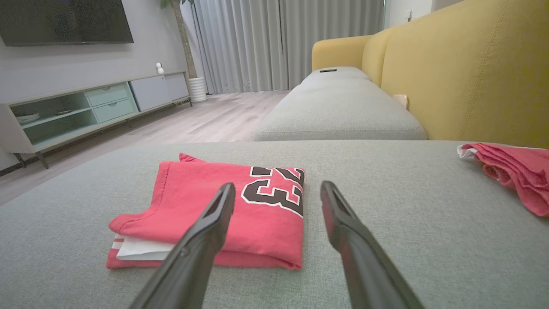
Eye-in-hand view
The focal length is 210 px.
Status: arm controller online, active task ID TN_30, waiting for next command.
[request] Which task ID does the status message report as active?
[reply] TN_30
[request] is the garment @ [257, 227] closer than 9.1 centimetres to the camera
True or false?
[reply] false
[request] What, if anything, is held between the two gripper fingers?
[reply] The gripper isn't holding anything.
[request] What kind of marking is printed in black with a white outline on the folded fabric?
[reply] Numerals
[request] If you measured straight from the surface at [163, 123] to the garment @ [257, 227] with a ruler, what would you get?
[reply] roughly 255 centimetres
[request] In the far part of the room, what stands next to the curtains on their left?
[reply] A potted plant
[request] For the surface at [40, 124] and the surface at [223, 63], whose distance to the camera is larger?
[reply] the surface at [223, 63]
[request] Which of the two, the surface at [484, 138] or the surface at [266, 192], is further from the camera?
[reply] the surface at [484, 138]
